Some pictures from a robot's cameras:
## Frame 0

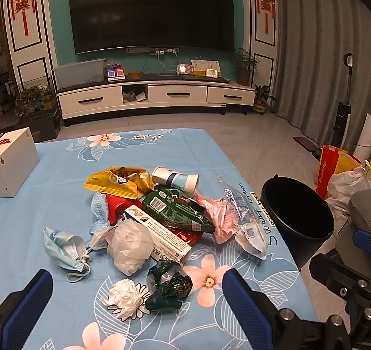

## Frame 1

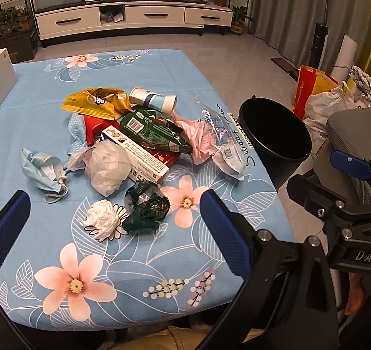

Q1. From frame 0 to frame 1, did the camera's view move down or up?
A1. down

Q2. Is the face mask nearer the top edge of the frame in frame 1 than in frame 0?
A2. yes

